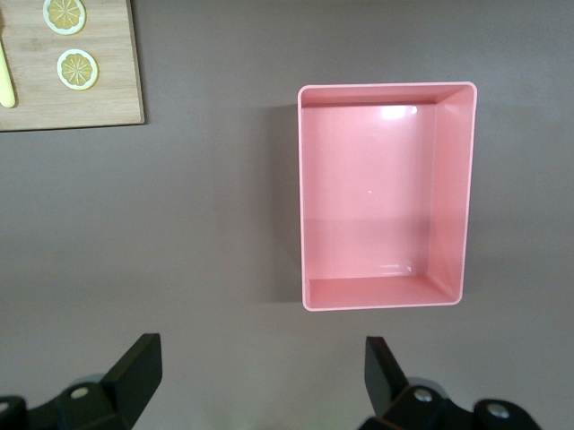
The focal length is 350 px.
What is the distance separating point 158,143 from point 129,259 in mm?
206

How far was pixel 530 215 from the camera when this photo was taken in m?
0.60

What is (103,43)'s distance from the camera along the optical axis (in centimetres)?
51.5

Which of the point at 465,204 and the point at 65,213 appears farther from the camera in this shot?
the point at 65,213

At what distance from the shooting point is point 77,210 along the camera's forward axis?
578 mm

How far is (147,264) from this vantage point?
1.970 feet

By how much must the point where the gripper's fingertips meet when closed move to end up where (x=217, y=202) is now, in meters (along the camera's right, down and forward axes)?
(-0.109, -0.084, 0.418)

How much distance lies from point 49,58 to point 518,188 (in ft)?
2.56

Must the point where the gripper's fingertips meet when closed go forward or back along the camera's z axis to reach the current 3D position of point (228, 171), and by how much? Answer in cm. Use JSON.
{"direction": "forward", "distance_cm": 40.8}

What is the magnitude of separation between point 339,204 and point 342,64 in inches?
8.83

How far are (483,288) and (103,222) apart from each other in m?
0.68

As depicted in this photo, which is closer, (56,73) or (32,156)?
(56,73)

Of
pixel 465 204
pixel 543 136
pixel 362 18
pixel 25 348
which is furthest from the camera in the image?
pixel 25 348

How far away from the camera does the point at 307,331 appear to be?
63.3 cm

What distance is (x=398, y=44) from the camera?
1.766 feet

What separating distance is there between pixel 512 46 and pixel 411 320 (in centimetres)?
48.6

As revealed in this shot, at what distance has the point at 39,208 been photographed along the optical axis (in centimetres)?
57.6

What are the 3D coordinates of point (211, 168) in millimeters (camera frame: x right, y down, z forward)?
(-128, -78, 571)

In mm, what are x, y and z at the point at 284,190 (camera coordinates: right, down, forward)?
(-8, -44, 581)

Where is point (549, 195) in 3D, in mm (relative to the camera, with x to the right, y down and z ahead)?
(448, -36, 592)

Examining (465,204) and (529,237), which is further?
(529,237)

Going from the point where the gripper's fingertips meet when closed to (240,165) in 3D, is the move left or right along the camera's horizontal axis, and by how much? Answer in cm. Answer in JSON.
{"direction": "left", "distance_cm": 6.9}

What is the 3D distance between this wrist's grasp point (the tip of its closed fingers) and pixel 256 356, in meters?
0.52

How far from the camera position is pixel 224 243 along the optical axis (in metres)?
0.60

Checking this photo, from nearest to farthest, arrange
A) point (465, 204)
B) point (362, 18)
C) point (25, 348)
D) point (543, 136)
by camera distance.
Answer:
1. point (465, 204)
2. point (362, 18)
3. point (543, 136)
4. point (25, 348)

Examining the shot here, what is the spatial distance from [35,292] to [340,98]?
0.61 meters

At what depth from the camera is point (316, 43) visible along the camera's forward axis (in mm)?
535
